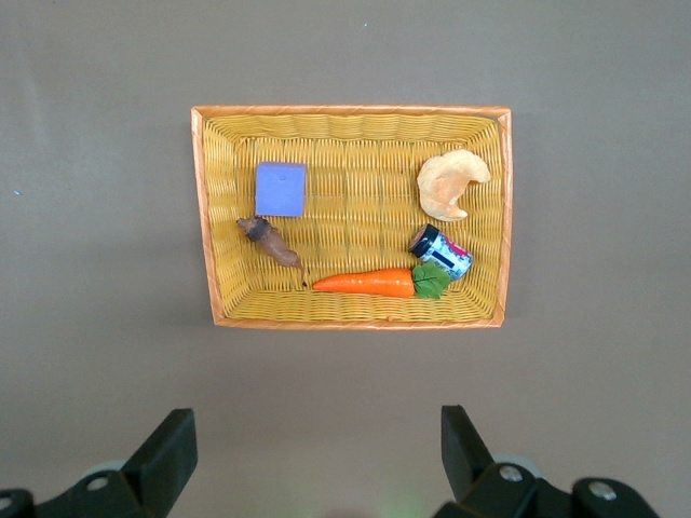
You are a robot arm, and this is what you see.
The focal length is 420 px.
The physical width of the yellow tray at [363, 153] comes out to 15.5 inches.
